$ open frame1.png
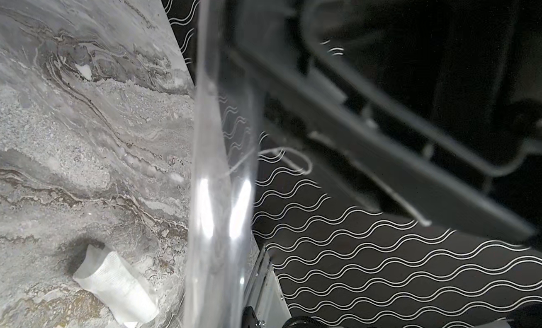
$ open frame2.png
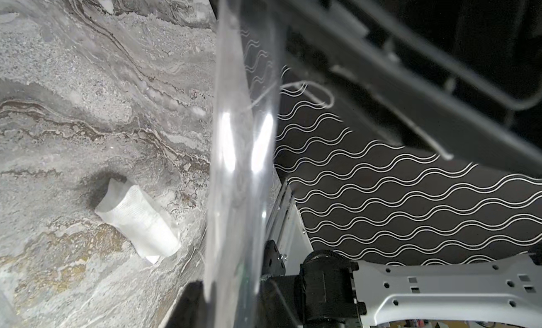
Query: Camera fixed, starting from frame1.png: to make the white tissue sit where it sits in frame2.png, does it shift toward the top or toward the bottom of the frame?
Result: toward the top
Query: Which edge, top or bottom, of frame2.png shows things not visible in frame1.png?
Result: bottom
